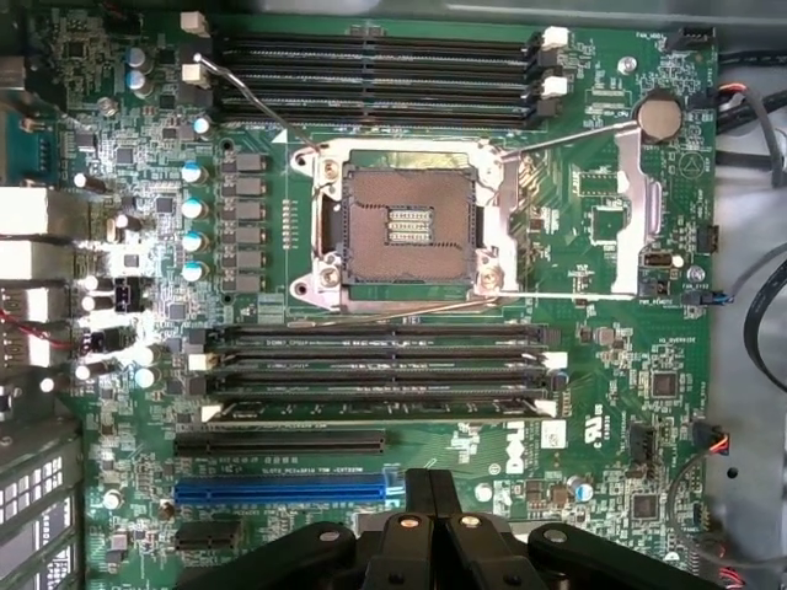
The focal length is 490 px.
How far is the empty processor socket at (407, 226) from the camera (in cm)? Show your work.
True size ≈ 5.7 cm
Edge pixels: (346, 226), (475, 226)
Size in the image = 475 − 346 = 129 px
Distance = focal length × true size ÷ size in the image = 490 × 5.7 ÷ 129 = 21.7 cm
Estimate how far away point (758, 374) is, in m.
0.241
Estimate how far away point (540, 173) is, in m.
0.219
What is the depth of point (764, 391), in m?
0.242
